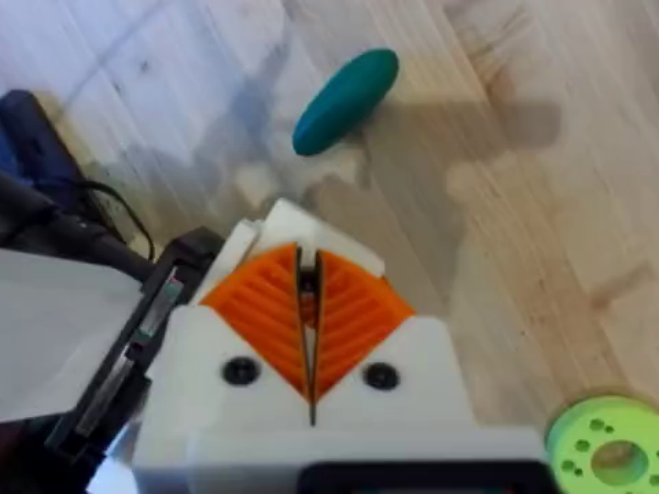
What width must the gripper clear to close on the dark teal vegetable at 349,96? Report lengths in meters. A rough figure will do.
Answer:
About 0.03 meters.
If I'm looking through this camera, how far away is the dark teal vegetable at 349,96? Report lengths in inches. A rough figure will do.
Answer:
About 13 inches.
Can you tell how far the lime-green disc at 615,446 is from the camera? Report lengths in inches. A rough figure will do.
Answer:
About 15 inches.
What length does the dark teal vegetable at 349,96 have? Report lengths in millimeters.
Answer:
About 89 millimeters.
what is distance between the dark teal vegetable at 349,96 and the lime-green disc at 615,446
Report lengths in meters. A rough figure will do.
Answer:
About 0.32 meters.
